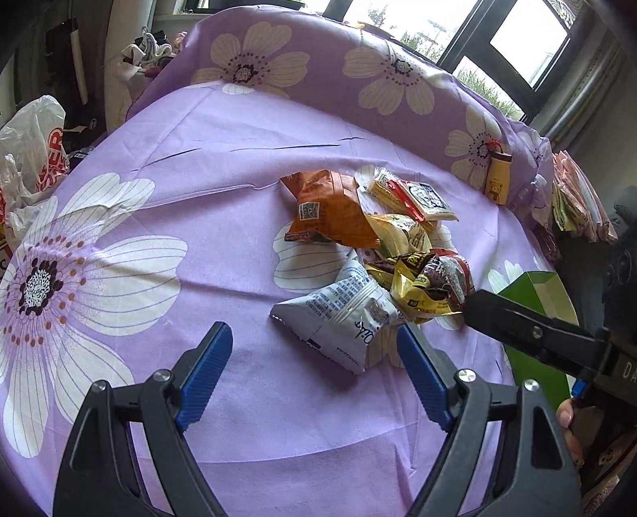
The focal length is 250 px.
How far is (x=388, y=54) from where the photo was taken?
1.247ft

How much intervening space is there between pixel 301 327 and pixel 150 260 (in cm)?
11.8

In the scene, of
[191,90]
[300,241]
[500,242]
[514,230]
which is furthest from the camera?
[514,230]

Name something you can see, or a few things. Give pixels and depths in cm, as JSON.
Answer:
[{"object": "yellow wrapper", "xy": [423, 287], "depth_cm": 17.0}, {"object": "white-and-blue snack packet", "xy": [338, 315], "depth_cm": 15.0}]

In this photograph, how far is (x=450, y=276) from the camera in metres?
0.23

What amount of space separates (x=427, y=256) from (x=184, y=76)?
0.52m

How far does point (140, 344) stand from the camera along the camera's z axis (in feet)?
0.39

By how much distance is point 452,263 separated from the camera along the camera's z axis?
23.9 centimetres

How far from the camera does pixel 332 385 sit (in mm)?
153

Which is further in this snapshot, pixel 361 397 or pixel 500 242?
pixel 500 242

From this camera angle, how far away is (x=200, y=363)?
8.1cm

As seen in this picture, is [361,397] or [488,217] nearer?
[361,397]

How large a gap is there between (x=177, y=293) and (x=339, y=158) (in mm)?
247

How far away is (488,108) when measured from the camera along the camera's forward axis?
1.651 feet

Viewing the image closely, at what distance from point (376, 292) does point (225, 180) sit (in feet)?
0.54

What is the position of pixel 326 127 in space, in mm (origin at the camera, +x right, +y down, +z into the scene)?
(14, -216, 366)

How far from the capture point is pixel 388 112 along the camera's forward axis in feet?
1.48

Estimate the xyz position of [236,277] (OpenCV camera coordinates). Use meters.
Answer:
(-0.059, 0.013, 0.172)
